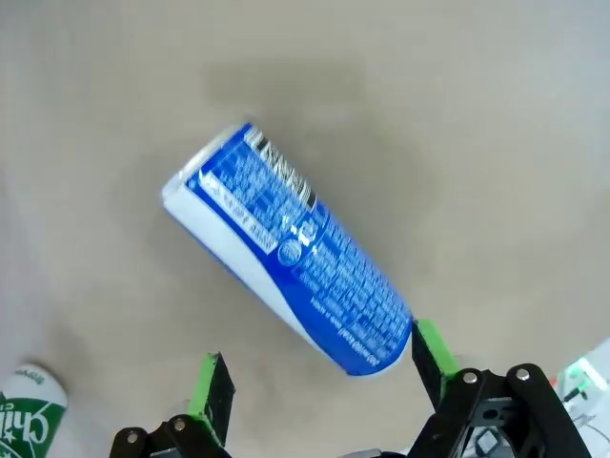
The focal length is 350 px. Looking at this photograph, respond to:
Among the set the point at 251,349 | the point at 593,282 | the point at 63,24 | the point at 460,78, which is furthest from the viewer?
the point at 593,282

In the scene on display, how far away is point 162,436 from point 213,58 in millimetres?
152

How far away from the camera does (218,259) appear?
136mm

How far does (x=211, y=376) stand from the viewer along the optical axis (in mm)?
110

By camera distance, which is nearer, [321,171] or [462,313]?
[321,171]

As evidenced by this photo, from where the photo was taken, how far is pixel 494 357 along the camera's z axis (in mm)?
245

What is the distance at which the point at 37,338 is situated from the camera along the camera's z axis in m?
0.170

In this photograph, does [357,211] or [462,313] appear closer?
[357,211]

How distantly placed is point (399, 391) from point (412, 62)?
22.0cm

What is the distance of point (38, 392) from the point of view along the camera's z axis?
16.6cm

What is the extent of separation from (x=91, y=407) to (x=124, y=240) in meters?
0.137

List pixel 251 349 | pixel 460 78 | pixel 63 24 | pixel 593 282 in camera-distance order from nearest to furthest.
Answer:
pixel 63 24, pixel 460 78, pixel 251 349, pixel 593 282

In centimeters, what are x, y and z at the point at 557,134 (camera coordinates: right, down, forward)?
(18.1, -7.2, 18.7)

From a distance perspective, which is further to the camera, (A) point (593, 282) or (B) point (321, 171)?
(A) point (593, 282)

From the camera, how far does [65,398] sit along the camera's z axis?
186 millimetres

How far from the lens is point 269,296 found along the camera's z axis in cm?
14.1

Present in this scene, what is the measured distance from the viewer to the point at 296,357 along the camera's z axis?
20.5cm

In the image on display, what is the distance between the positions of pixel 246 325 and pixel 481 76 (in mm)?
199

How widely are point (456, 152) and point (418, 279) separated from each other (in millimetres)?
79

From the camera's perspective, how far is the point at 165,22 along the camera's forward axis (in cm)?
13.2

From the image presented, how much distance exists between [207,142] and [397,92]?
3.88 inches

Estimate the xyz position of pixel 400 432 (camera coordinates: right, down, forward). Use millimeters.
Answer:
(88, 167, 254)

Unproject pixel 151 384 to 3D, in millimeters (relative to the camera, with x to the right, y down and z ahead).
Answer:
(-94, 95, 195)
